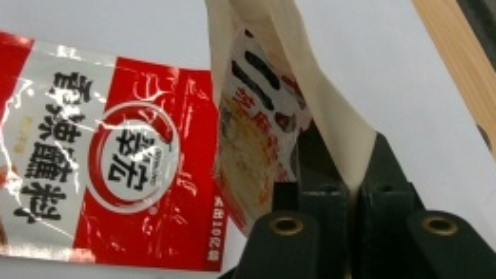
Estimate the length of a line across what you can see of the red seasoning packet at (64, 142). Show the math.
True span ≈ 15.5 cm
Edge pixels: (55, 258), (73, 48)
Span in pixels = √((73 - 55)² + (258 - 48)²) = 211 px
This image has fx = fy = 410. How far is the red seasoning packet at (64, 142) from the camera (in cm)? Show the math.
Distance from the camera = focal length × true span / span in pixels = 410 × 15.5 / 211 = 30.1 cm
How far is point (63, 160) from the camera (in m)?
0.288
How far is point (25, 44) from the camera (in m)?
0.303
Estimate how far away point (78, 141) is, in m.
0.295
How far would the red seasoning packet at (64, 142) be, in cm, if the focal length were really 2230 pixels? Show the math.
Distance from the camera = focal length × true span / span in pixels = 2230 × 15.5 / 211 = 163.8 cm
